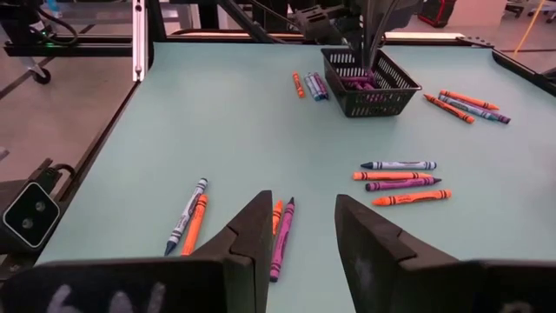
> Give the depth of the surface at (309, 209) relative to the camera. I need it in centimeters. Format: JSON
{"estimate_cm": 28}
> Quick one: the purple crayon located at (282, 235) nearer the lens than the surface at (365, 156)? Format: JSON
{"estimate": true}
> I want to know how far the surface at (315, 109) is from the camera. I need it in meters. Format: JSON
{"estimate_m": 0.43}
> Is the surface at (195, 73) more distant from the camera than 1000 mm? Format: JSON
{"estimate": false}
